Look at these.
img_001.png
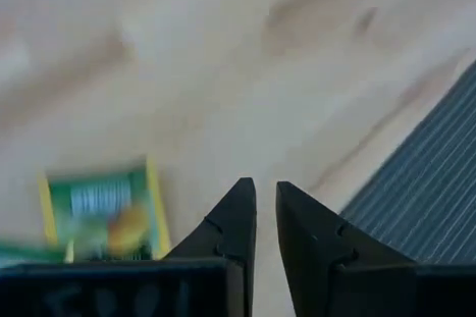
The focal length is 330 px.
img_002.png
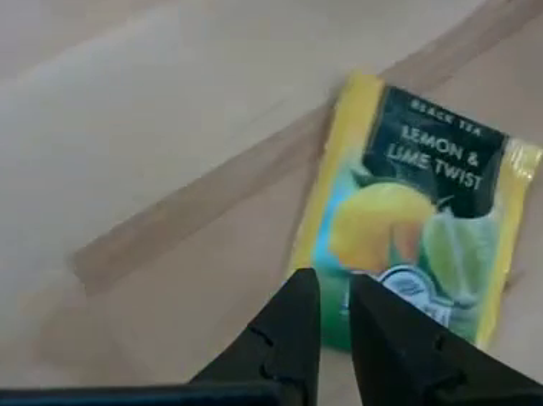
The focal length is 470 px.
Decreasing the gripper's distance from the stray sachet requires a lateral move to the right.
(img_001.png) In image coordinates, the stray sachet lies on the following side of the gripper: left.
